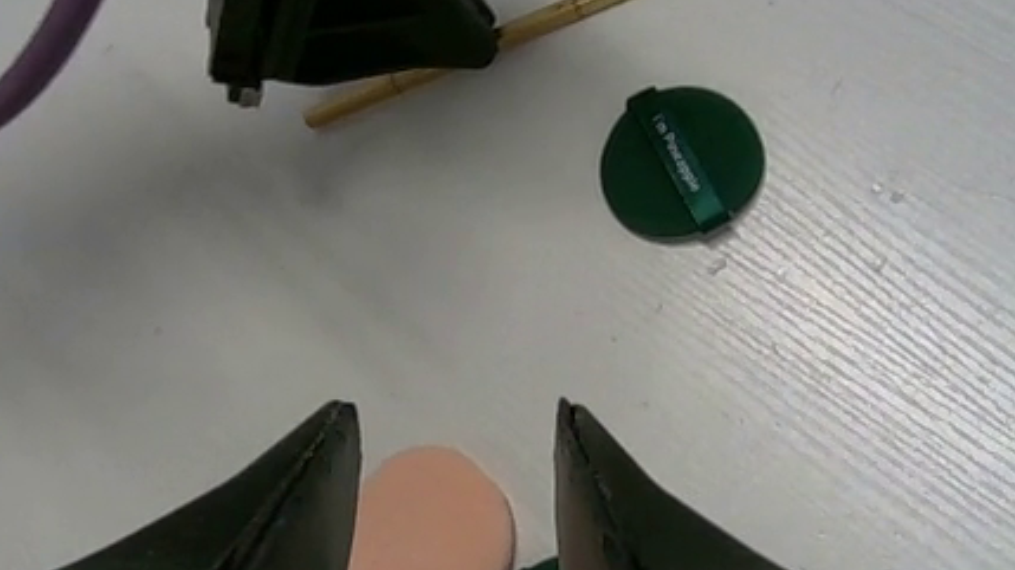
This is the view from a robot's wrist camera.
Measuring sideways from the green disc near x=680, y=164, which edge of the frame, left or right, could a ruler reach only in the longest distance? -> left
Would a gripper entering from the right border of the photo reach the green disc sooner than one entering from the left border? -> yes
